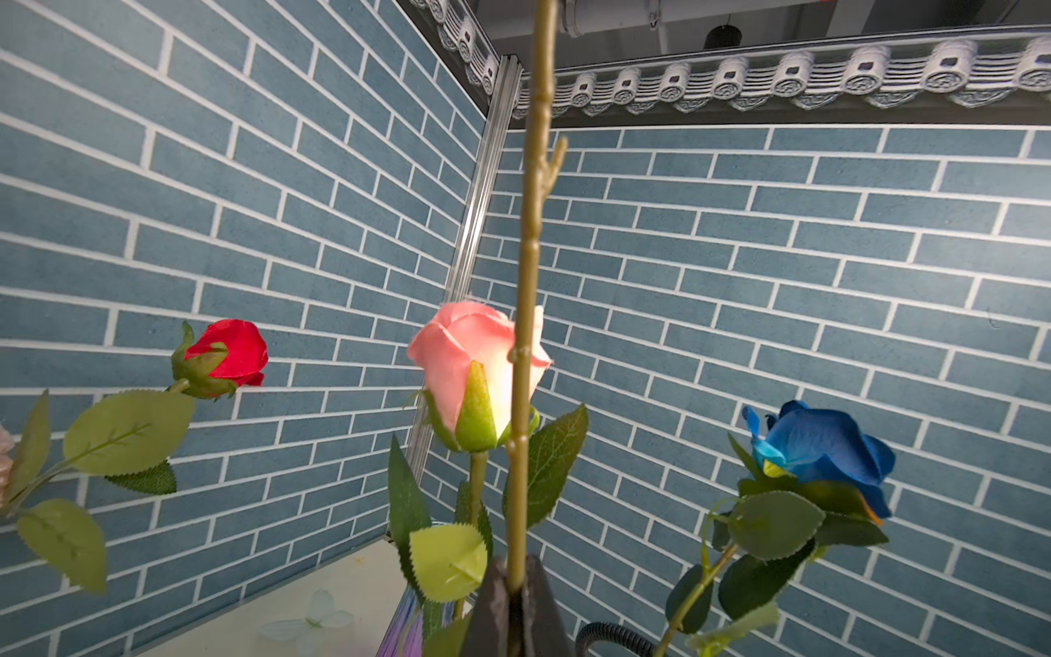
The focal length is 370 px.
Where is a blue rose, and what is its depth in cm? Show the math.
Position in the image: (815, 443)
Edge pixels: (809, 481), (837, 410)
Apparent size = sqrt((837 - 809)**2 + (481 - 410)**2) = 76 px
True size ~ 4.2 cm
Depth = focal length * true size / apparent size = 370 * 4.2 / 76 = 20.4 cm
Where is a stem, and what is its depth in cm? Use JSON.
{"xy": [731, 548], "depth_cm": 18.9}
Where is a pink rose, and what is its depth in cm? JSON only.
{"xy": [468, 332], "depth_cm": 14.7}
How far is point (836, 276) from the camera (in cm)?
49.1
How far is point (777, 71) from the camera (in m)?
0.531
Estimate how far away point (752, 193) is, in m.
0.539
